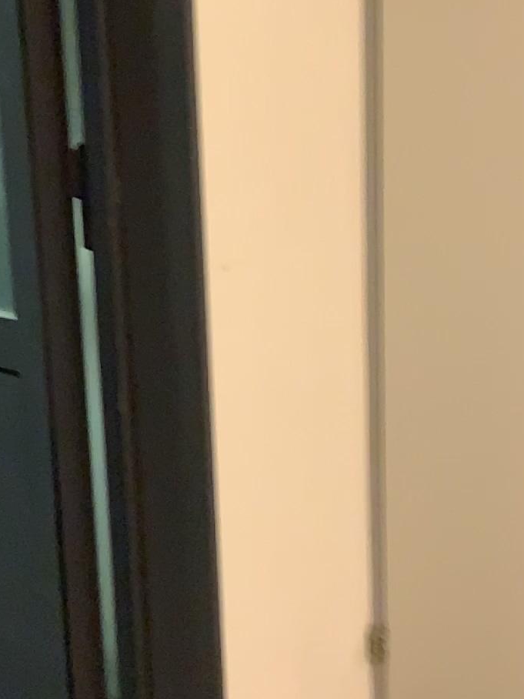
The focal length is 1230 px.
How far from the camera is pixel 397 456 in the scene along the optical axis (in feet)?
7.66

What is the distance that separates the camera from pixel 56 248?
1689 millimetres

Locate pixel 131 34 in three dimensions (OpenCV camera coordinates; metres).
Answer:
(-0.17, -0.41, 1.57)

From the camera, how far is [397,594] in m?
2.41

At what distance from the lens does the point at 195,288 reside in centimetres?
166

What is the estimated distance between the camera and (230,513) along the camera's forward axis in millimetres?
1883

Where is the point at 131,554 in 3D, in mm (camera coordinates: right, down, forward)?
(-188, 295, 1775)

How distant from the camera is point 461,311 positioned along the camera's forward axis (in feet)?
7.30

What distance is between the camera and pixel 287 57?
1932 mm

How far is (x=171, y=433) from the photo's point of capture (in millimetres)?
1702

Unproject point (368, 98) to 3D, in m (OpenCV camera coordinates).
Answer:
(0.19, -0.45, 2.19)

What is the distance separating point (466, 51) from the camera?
2102 mm

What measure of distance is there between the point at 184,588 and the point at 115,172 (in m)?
0.60
